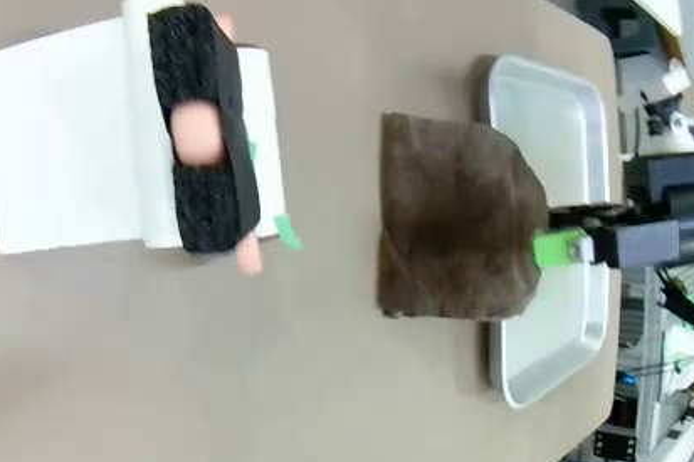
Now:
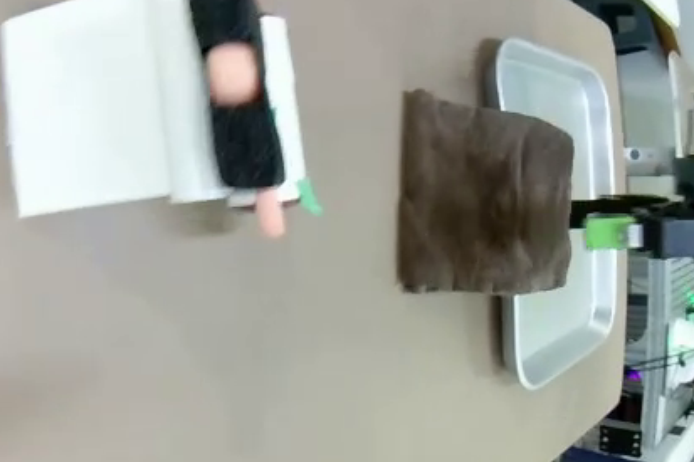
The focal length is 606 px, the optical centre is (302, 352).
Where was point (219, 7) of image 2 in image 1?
[183, 65]
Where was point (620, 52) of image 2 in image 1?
[622, 57]
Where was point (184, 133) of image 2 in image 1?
[157, 180]
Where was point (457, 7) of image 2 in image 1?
[450, 24]
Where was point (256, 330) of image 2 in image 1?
[237, 358]
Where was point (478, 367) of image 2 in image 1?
[463, 387]
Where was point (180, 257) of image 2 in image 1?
[161, 289]
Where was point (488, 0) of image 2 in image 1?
[481, 16]
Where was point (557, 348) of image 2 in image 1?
[546, 365]
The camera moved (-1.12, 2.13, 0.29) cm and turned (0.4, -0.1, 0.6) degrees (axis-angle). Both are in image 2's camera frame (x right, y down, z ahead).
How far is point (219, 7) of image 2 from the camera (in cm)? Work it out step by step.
Same point in image 1: (183, 65)
Lens distortion: too large to triangulate
Depth ≈ 16.8 cm
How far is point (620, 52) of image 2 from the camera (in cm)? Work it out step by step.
Same point in image 1: (622, 57)
Lens distortion: too large to triangulate
Depth ≈ 321.2 cm
